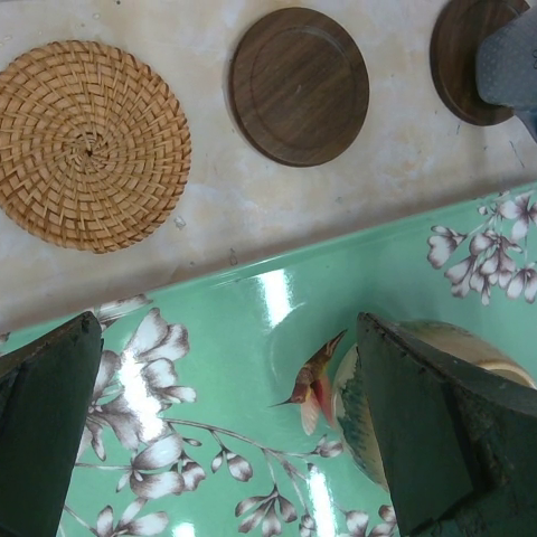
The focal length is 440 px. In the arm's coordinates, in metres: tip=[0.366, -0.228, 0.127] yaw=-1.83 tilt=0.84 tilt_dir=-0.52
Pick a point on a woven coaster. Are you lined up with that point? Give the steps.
Woven coaster: pixel (84, 137)
Spot straight below the gripper: (182, 292)
Offset right in the image ≈ -0.050 m
Offset up in the image ≈ 0.083 m
Image right, in the arm's axes = (cos(yaw), sin(yaw)) = (cos(-1.83), sin(-1.83)) = (-0.256, -0.967)
Image up, in the arm's axes = (-sin(yaw), cos(yaw)) = (0.967, -0.256)
Move = offset right × image right + offset up × image up = -0.050 × (-0.256, -0.967) + 0.083 × (0.967, -0.256) = (0.093, 0.027) m
Target = tip + move = (0.366, -0.228) + (0.093, 0.027) = (0.459, -0.201) m
Length of the move = √(0.093² + 0.027²) = 0.097 m
Lined up (within 0.02 m)? 0.097 ≥ 0.02, so no
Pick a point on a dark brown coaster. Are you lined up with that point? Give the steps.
Dark brown coaster: pixel (299, 72)
Spot straight below the gripper: (182, 292)
Offset right in the image ≈ 0.071 m
Offset up in the image ≈ 0.127 m
Image right, in the arm's axes = (cos(yaw), sin(yaw)) = (cos(-1.83), sin(-1.83)) = (-0.256, -0.967)
Image up, in the arm's axes = (-sin(yaw), cos(yaw)) = (0.967, -0.256)
Move = offset right × image right + offset up × image up = 0.071 × (-0.256, -0.967) + 0.127 × (0.967, -0.256) = (0.105, -0.101) m
Target = tip + move = (0.366, -0.228) + (0.105, -0.101) = (0.471, -0.329) m
Length of the move = √(0.105² + (-0.101)²) = 0.146 m
Lined up (within 0.02 m)? 0.146 ≥ 0.02, so no
